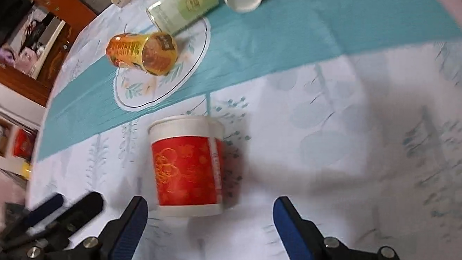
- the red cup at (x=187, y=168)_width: 56 millimetres
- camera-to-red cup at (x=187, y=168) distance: 157 millimetres
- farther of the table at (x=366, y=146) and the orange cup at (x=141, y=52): The orange cup
